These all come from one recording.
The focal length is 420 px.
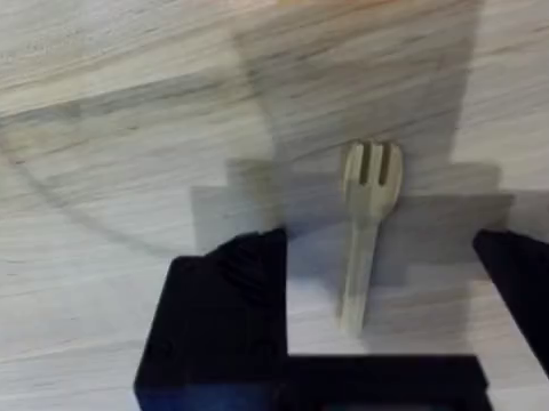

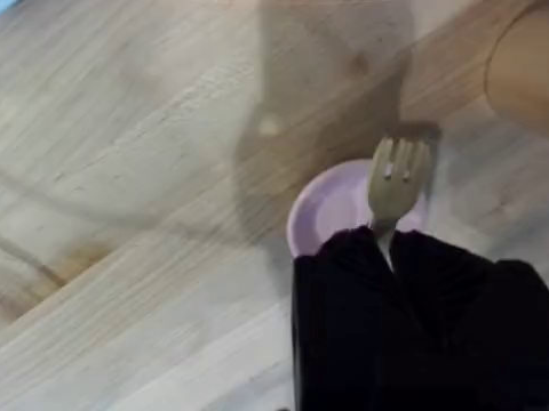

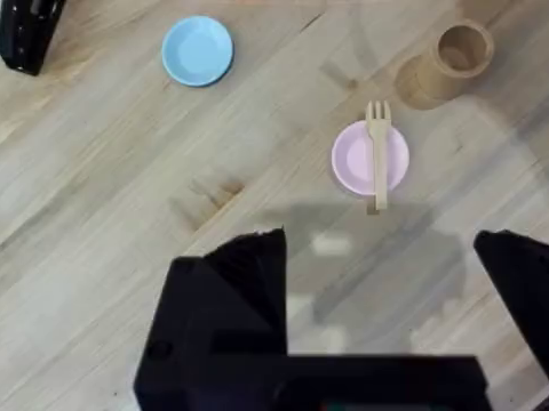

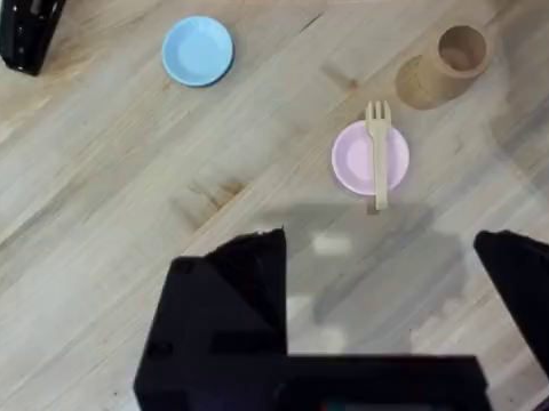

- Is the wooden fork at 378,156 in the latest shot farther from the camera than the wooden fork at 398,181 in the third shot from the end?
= Yes.
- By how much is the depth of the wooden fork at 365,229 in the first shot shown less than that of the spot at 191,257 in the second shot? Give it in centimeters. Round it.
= 4
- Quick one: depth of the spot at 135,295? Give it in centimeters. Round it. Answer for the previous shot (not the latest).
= 45
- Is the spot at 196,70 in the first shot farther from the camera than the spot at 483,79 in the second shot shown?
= No.
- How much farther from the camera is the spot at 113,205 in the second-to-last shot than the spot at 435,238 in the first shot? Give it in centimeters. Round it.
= 26
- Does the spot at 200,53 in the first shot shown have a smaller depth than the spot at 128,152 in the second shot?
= Yes.
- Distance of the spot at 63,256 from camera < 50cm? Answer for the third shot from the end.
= Yes.
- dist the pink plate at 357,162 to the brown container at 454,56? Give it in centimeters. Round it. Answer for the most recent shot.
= 15
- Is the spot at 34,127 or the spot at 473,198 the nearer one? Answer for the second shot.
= spot at 34,127
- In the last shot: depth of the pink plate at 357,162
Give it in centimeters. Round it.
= 44
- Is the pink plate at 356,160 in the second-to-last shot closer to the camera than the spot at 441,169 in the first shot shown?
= No.
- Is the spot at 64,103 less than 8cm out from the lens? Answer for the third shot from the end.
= No.
